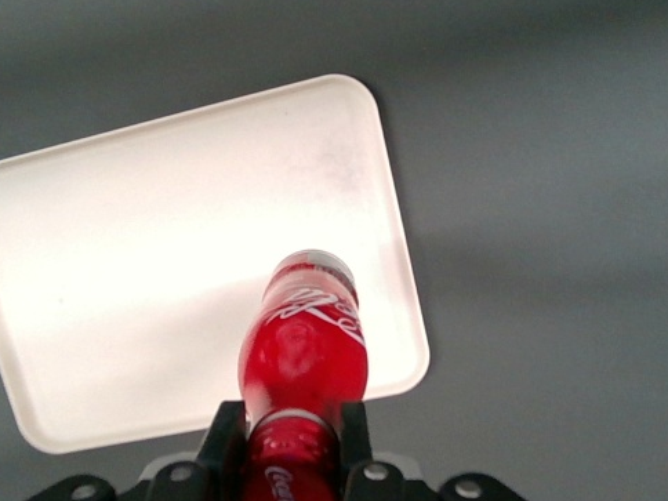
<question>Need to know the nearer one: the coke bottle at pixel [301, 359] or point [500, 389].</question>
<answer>Going with the coke bottle at pixel [301, 359].</answer>
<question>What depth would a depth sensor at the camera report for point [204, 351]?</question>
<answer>Around 0.460m.</answer>
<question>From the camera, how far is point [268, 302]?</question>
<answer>Looks like 0.219m.</answer>
